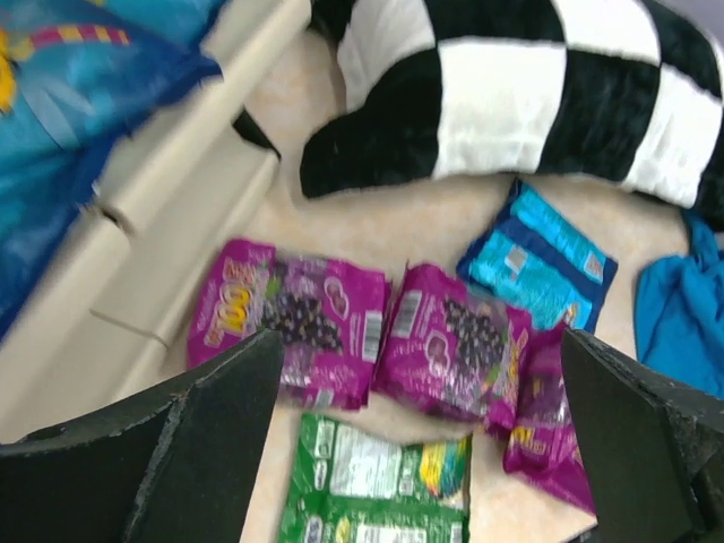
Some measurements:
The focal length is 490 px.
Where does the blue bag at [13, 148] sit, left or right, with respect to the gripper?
left
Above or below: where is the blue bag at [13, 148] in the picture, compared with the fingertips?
above
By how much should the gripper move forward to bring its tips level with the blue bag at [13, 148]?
8.6cm
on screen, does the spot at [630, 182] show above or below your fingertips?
above
